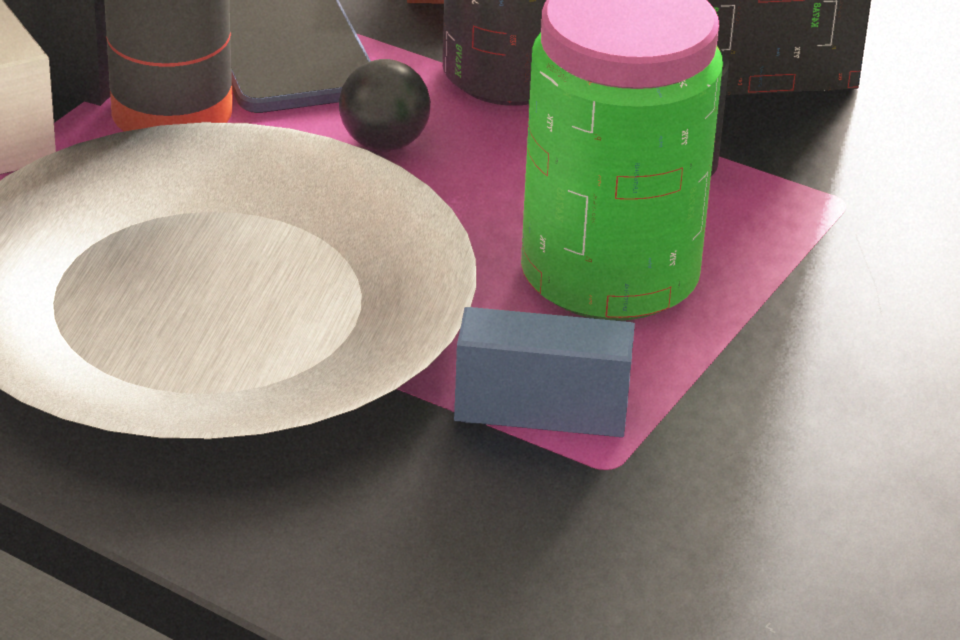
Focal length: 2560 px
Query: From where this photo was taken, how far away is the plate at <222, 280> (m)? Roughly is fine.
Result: 1.11 meters
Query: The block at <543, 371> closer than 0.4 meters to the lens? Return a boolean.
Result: false
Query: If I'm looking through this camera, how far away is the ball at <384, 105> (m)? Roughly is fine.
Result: 1.17 meters
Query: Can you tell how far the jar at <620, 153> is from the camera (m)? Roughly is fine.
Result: 1.04 meters
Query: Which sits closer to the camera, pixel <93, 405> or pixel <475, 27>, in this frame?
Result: pixel <93, 405>
